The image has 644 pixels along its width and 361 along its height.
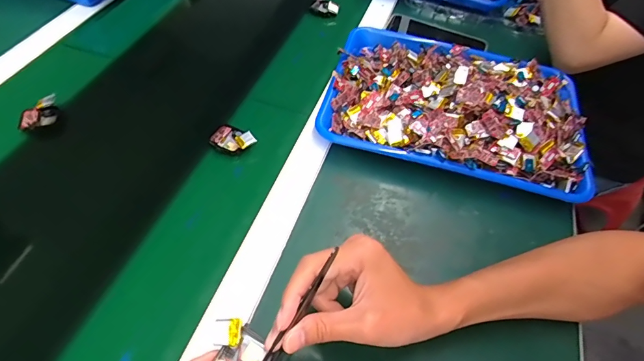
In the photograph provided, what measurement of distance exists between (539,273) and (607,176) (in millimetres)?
583

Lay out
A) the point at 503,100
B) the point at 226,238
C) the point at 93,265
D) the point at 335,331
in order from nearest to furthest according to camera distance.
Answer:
1. the point at 335,331
2. the point at 226,238
3. the point at 503,100
4. the point at 93,265

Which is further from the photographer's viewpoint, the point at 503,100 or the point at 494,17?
the point at 494,17

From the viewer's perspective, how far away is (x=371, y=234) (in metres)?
0.44

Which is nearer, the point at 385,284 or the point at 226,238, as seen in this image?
the point at 385,284

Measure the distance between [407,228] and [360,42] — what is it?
32.0 centimetres

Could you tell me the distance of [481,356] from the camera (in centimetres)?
36.3

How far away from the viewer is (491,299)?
335 mm

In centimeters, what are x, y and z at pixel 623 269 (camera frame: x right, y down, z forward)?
(27.2, 8.1, 36.6)

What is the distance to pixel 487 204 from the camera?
1.526 feet

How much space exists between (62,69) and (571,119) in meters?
0.68

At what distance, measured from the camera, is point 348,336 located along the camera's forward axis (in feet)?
0.96

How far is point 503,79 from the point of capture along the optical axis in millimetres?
541

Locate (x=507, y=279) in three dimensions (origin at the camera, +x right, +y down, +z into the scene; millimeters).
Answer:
(158, 85, 348)

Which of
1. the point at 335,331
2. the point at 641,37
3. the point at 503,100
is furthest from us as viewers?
the point at 641,37

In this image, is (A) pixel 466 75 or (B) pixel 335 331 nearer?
(B) pixel 335 331

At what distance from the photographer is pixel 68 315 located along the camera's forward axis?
0.84 m

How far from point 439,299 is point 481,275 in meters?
0.05

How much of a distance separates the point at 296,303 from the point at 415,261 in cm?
17.3

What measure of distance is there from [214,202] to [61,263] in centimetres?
60.7

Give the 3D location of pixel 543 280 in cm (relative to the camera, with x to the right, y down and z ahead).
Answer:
(19.2, 8.7, 35.2)

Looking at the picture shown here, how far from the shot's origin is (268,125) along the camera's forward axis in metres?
0.51

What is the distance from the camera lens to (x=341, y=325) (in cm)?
29.5
